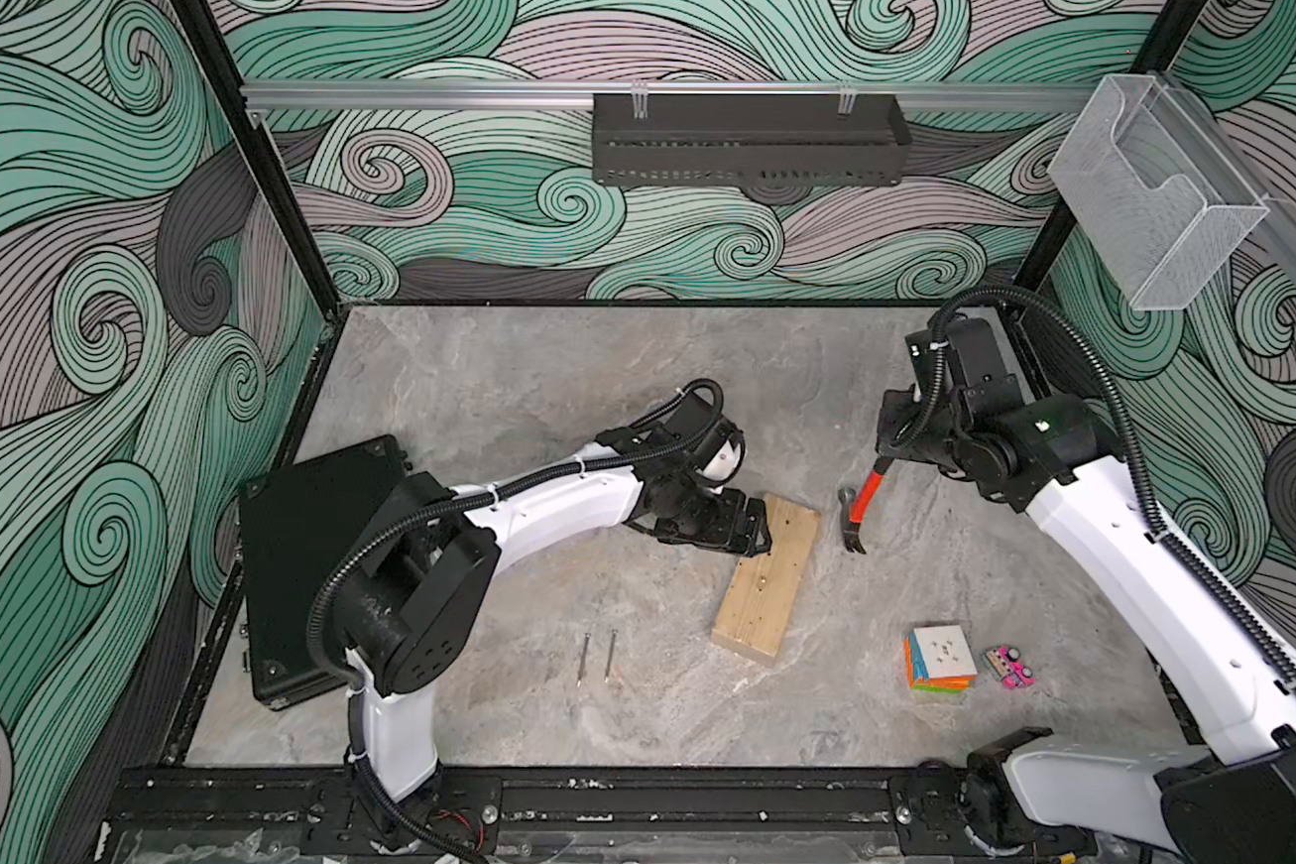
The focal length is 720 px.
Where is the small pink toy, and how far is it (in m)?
(1004, 661), 0.830 m
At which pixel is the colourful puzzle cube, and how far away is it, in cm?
(936, 660), 80.3 cm
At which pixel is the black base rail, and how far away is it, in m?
(896, 807), 0.749 m
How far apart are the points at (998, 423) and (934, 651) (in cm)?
41.0
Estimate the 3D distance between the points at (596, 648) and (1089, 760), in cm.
50.5
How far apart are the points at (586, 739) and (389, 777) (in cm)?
25.9
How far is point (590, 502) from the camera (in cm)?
59.1
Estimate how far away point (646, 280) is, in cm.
125.0
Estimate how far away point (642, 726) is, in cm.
80.9
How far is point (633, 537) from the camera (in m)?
0.963
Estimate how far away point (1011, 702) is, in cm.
82.5
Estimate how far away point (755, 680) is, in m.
0.843
